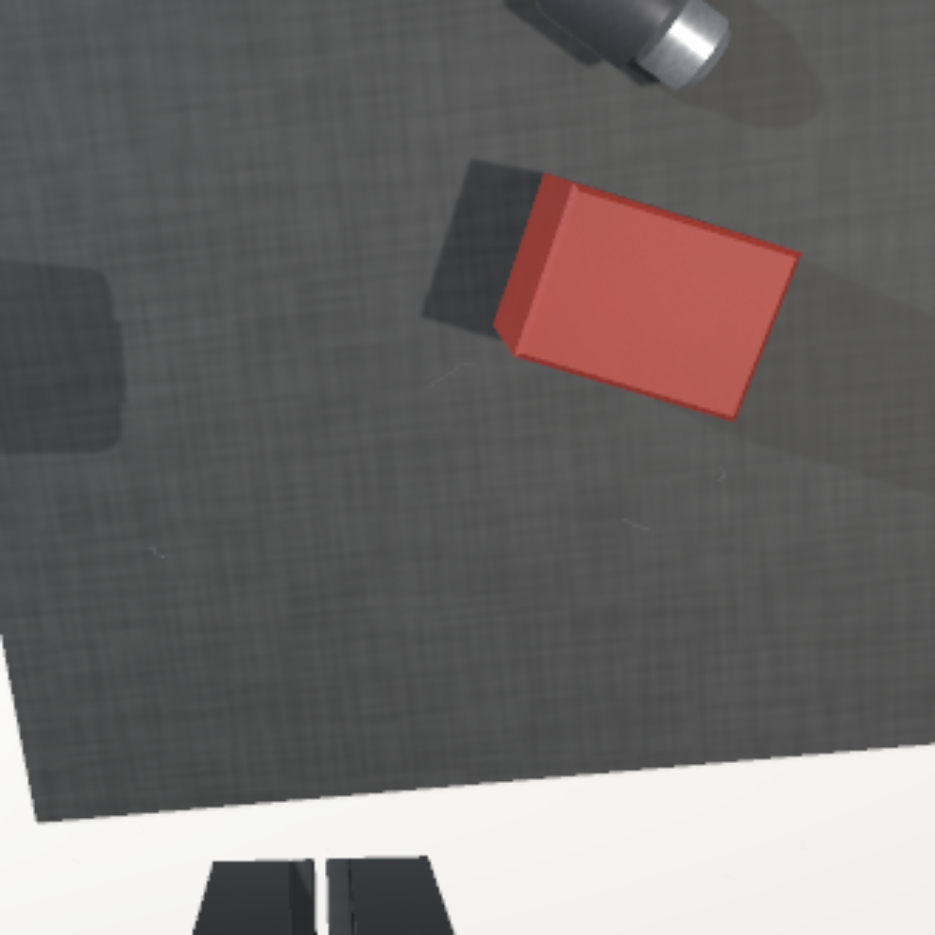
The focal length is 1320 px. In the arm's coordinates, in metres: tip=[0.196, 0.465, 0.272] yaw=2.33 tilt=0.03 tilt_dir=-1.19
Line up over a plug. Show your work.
Plug: pixel (627, 1)
Going straight down, the gripper lands at: (335, 404)
Error right in the picture ≈ 0.057 m
Error up in the picture ≈ 0.081 m
Picture right, in the arm's axes = (cos(yaw), sin(yaw)) = (cos(2.33), sin(2.33)) = (-0.688, 0.725)
Picture up, in the arm's axes = (-sin(yaw), cos(yaw)) = (-0.725, -0.688)
Move = error right × picture right + error up × picture up = 0.057 × (-0.688, 0.725) + 0.081 × (-0.725, -0.688) = (-0.098, -0.014) m
Target = tip + move = (0.196, 0.465) + (-0.098, -0.014) = (0.098, 0.451) m
Distance to move = √((-0.098)² + (-0.014)²) = 0.099 m
Lined up before moving (within 0.02 m)? 0.099 ≥ 0.02, so no
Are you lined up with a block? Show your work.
Block: pixel (641, 298)
Going straight down, the gripper lands at: (335, 404)
Error right in the picture ≈ 0.058 m
Error up in the picture ≈ 0.028 m
Picture right, in the arm's axes = (cos(yaw), sin(yaw)) = (cos(2.33), sin(2.33)) = (-0.688, 0.725)
Picture up, in the arm's axes = (-sin(yaw), cos(yaw)) = (-0.725, -0.688)
Move = error right × picture right + error up × picture up = 0.058 × (-0.688, 0.725) + 0.028 × (-0.725, -0.688) = (-0.060, 0.023) m
Target = tip + move = (0.196, 0.465) + (-0.060, 0.023) = (0.136, 0.488) m
Distance to move = √((-0.060)² + 0.023²) = 0.064 m
Lined up (within 0.02 m)? 0.064 ≥ 0.02, so no
